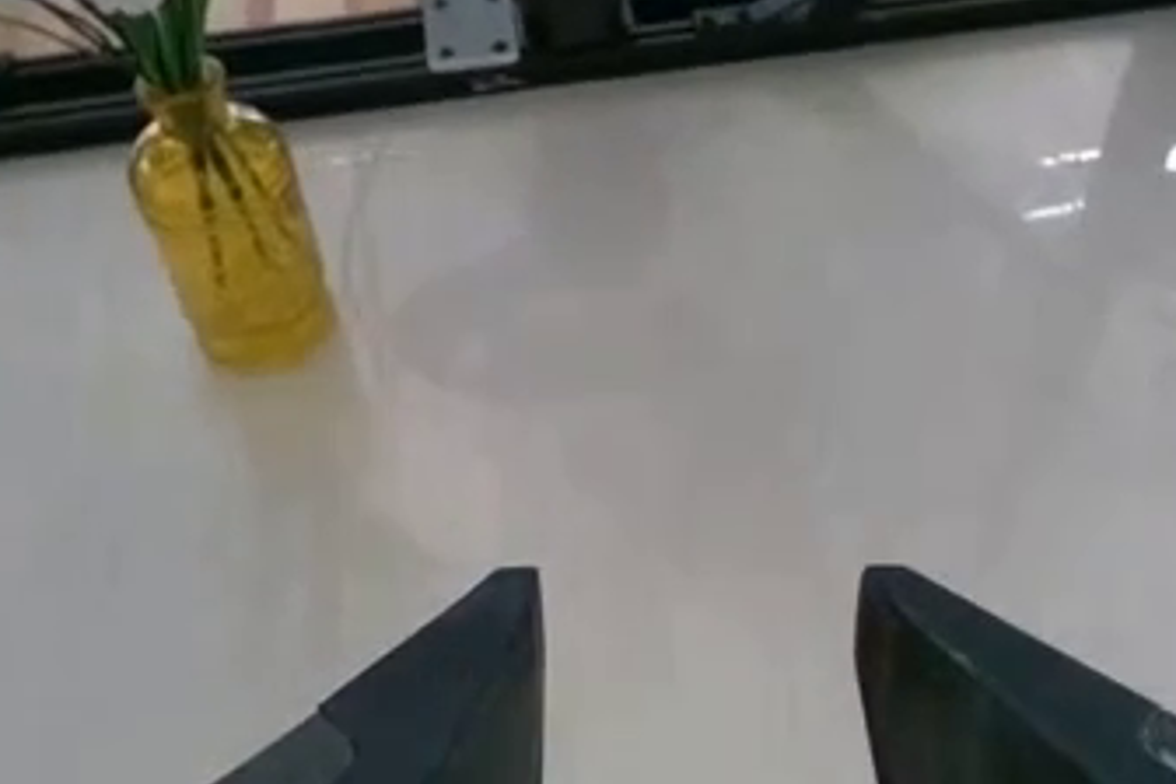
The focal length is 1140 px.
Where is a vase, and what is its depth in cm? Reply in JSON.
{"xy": [208, 173], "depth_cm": 43.4}
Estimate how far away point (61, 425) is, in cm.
48.7
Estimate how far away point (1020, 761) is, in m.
0.07
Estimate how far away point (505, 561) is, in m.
0.43
